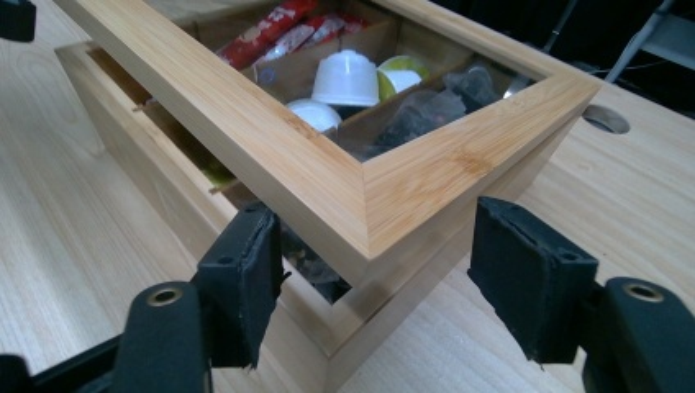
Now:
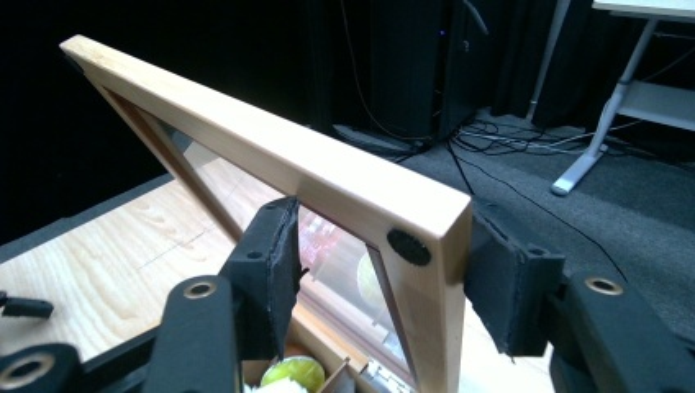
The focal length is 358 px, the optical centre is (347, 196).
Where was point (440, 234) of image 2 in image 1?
moved
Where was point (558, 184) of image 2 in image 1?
hidden
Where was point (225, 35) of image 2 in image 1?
out of view
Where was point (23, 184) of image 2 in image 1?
out of view
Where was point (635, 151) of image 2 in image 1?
[642, 95]
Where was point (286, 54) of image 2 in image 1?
out of view
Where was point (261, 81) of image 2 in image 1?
out of view
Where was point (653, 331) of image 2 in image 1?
on the gripper
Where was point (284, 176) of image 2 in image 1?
moved
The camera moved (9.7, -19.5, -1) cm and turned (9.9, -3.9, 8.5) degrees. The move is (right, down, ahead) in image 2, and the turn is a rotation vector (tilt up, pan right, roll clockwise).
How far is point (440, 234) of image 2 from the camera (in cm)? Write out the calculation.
Match in image 1: it moved, so can't triangulate
Depth by eye ≈ 6.8 cm
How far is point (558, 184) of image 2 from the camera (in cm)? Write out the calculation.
Match in image 1: hidden, so can't triangulate
Depth by eye ≈ 151.4 cm
